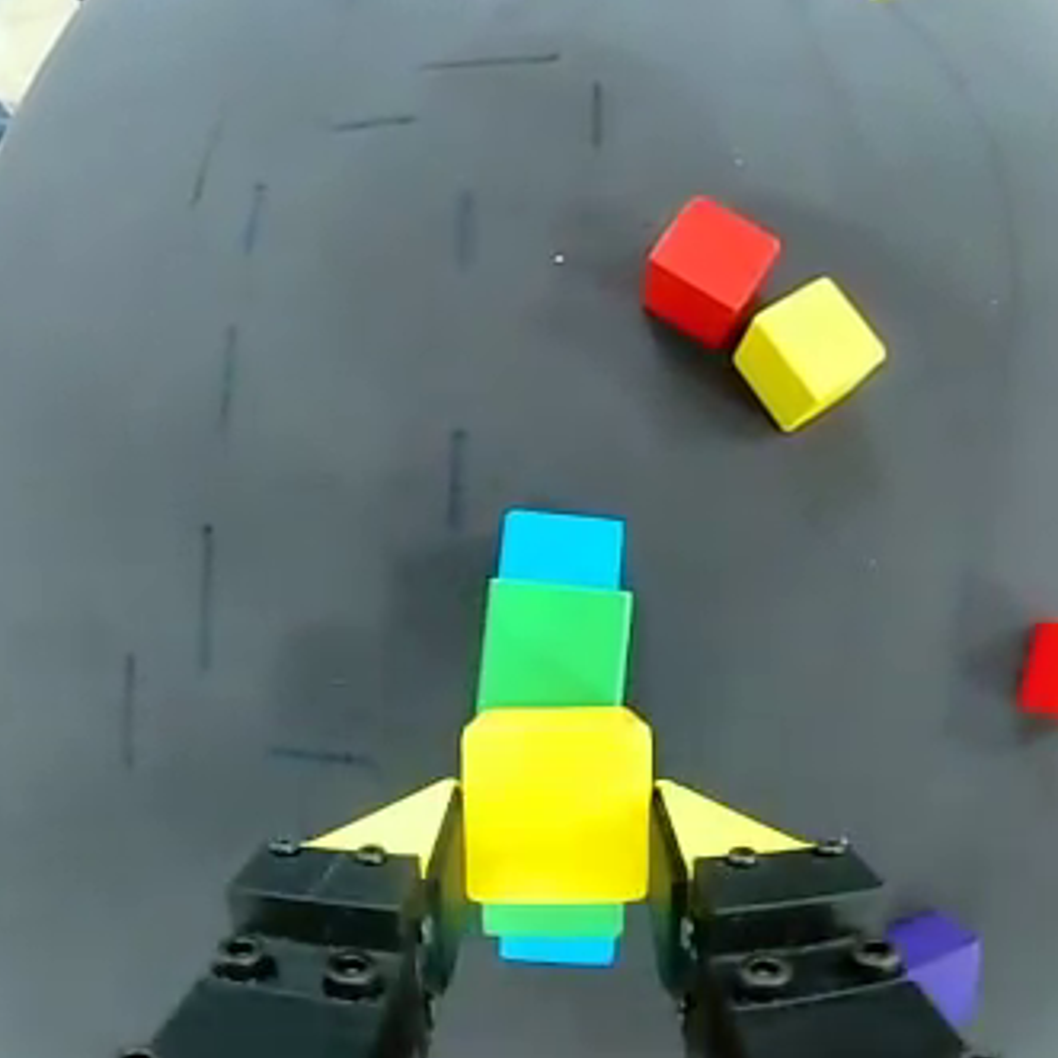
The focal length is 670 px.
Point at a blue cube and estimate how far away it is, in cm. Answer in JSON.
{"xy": [548, 551], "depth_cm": 16.7}
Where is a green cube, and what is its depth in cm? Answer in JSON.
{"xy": [557, 640], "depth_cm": 13.6}
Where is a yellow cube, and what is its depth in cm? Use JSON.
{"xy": [813, 346], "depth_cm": 17.4}
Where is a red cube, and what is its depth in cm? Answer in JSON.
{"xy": [711, 257], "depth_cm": 18.0}
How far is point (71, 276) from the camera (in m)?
0.221
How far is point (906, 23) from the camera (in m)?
0.233
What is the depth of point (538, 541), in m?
0.168
